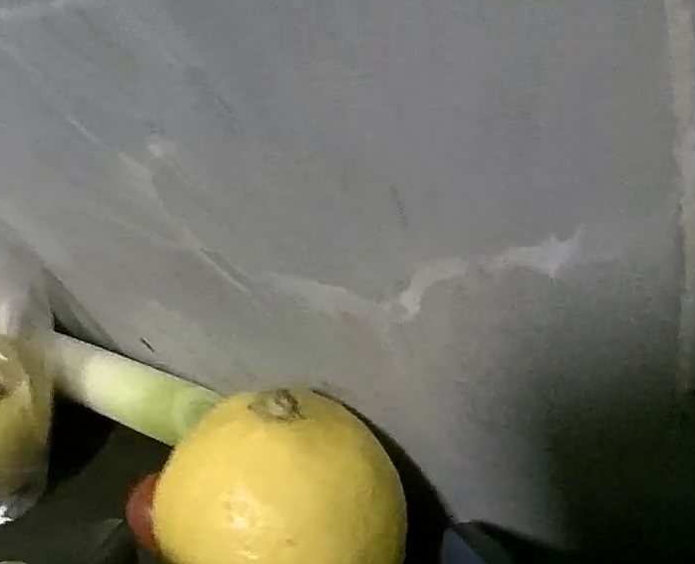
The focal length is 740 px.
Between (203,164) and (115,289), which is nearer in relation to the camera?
(203,164)

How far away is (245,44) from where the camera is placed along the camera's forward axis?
0.299 feet

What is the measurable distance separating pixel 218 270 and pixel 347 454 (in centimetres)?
4.5

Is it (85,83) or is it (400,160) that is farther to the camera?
(85,83)

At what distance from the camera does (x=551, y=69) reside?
6.8 centimetres

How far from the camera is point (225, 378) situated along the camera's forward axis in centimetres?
19.6

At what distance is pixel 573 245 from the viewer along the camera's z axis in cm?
8.4

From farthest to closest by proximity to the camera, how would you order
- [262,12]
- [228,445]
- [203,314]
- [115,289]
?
1. [115,289]
2. [203,314]
3. [228,445]
4. [262,12]

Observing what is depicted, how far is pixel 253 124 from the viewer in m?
0.104

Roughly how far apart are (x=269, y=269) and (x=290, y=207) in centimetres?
2.3

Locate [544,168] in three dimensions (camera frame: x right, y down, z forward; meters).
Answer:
(0.021, -0.012, 0.078)

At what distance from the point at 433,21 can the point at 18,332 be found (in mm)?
186

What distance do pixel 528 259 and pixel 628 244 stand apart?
15 mm

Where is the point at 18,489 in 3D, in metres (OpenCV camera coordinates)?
(-0.106, 0.066, 0.216)

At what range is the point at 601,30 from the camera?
0.061m

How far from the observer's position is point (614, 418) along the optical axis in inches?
4.06

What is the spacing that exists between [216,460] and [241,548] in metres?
0.018

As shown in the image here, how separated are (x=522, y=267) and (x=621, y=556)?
0.250 ft

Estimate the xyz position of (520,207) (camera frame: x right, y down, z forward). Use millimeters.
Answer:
(20, -9, 85)

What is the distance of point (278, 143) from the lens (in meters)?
0.104

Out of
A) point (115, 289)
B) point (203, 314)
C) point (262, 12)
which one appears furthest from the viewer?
point (115, 289)

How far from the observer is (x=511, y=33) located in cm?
6.8

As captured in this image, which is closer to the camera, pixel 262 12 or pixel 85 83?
pixel 262 12
